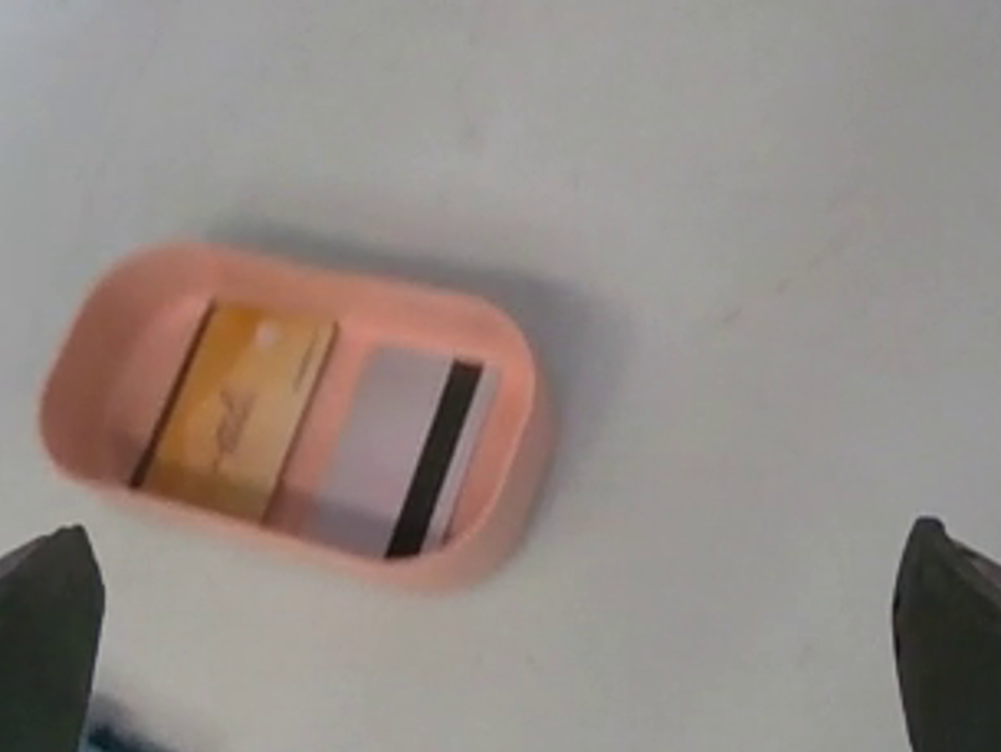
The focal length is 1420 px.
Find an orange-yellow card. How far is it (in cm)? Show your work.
Pixel: (231, 425)
Edges: (198, 503), (272, 313)
Apparent size = √((272 - 198)² + (503 - 313)²) = 204 px
Physical size ≈ 7.9 cm
Depth = focal length · physical size / apparent size = 1420 · 7.9 / 204 = 55.0 cm
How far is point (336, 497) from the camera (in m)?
0.519
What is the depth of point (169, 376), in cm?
55.8
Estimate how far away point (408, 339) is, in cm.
53.6
